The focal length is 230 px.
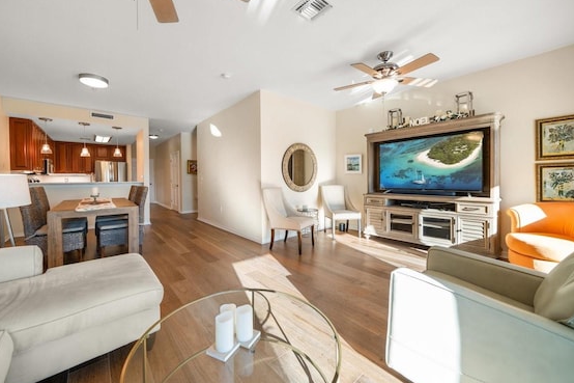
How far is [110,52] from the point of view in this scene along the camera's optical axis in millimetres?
2428

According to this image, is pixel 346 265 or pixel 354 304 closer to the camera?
pixel 354 304

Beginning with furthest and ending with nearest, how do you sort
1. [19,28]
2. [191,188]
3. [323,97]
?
1. [191,188]
2. [323,97]
3. [19,28]

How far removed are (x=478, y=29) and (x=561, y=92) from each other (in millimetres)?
1463

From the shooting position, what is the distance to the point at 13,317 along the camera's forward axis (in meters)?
1.03

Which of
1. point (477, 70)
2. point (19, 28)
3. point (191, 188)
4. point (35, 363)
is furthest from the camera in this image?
point (191, 188)

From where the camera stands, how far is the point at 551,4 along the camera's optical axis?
2005 millimetres

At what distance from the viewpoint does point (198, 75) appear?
10.1 feet

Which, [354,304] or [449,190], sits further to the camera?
[449,190]

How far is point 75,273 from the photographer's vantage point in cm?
147

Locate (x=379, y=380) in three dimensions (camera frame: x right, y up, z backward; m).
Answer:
(0.50, -1.03, -1.33)

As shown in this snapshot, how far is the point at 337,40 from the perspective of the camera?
2.37m

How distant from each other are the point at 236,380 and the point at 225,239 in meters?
3.11

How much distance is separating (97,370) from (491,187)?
430cm

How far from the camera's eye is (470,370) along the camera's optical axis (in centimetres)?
101

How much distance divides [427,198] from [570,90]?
190cm

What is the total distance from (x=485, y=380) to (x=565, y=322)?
363 millimetres

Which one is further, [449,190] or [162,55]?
[449,190]

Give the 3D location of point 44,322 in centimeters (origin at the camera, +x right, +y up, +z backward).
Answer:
(-117, -62, -106)

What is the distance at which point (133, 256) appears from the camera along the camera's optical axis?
5.82 ft

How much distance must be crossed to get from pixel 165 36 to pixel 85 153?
6.49 metres

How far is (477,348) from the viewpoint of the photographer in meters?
0.99

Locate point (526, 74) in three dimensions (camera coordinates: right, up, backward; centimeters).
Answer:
(303, 150, -294)
